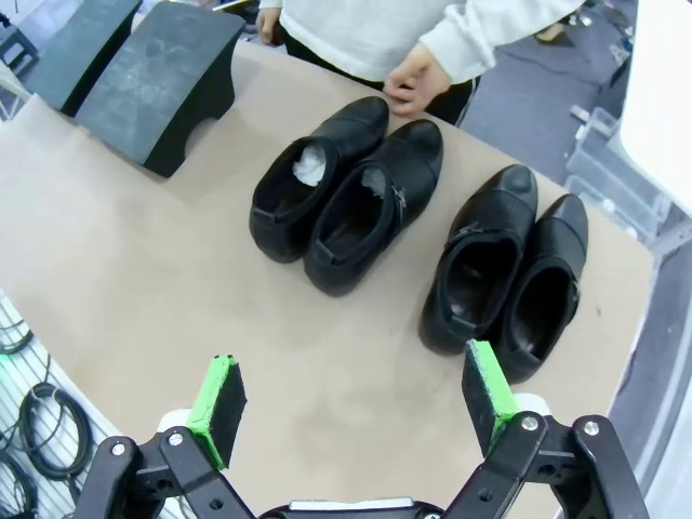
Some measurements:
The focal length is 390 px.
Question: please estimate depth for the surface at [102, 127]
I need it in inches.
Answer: about 19.0 in

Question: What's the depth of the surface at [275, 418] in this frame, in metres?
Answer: about 0.415 m

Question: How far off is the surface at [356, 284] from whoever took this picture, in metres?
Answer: about 0.463 m

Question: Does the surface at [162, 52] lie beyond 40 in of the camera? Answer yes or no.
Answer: no

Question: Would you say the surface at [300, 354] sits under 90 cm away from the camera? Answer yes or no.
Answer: yes

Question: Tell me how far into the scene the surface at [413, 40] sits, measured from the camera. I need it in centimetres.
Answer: about 48.8 cm

